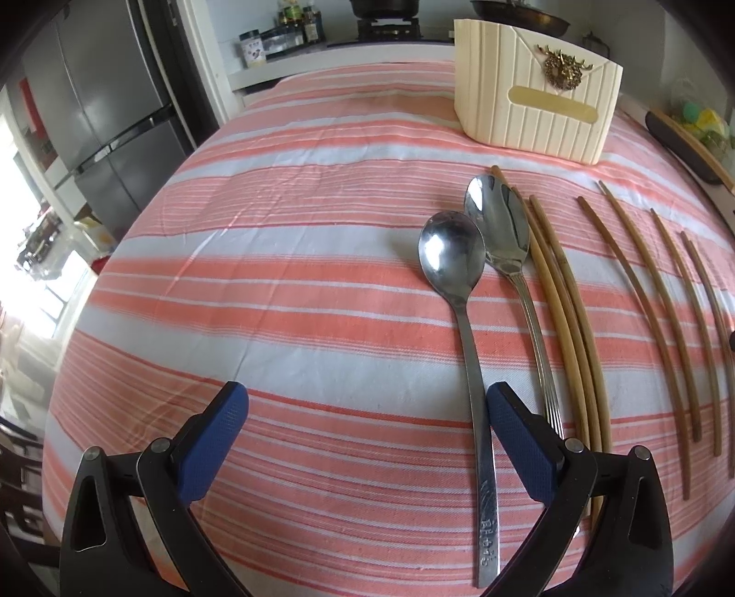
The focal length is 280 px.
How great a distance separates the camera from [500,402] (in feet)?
0.305

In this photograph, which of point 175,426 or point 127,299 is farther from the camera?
point 127,299

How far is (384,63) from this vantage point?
45.6 centimetres

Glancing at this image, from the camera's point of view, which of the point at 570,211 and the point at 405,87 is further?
the point at 405,87

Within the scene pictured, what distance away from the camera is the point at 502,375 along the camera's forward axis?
112 mm

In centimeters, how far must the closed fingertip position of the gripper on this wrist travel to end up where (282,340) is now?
4.3

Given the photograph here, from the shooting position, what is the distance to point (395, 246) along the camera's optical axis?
157mm

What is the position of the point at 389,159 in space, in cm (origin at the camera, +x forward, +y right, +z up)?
(21.0, 2.0, 11.8)

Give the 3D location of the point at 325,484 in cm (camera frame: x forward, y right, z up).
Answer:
(9.5, -1.6, -7.1)

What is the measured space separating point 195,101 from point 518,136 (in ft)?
2.424

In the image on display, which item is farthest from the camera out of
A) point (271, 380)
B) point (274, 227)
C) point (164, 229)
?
point (164, 229)

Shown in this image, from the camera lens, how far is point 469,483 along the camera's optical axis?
0.089m

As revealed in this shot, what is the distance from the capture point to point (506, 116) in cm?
18.9

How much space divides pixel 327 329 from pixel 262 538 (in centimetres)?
10.2

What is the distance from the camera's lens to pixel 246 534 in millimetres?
82

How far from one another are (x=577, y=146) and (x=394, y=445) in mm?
300

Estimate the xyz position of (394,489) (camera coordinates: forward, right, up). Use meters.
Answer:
(0.092, 0.011, -0.071)

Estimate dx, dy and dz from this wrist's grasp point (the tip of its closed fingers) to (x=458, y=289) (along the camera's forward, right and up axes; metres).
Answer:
(0.002, 0.046, 0.042)

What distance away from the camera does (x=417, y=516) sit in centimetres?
8.4

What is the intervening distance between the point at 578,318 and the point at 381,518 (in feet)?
0.435

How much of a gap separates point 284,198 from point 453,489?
0.208m

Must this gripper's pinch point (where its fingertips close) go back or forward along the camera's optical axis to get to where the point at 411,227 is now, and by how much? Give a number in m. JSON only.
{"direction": "forward", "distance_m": 0.034}

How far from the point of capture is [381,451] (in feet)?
0.332

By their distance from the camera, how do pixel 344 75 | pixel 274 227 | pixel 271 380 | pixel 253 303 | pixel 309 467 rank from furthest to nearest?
pixel 344 75 → pixel 274 227 → pixel 253 303 → pixel 271 380 → pixel 309 467

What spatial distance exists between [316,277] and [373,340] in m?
0.049

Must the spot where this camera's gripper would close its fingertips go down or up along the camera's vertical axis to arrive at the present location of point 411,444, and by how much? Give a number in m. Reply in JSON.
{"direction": "down", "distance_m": 0.021}

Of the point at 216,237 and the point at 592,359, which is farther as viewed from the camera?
the point at 216,237
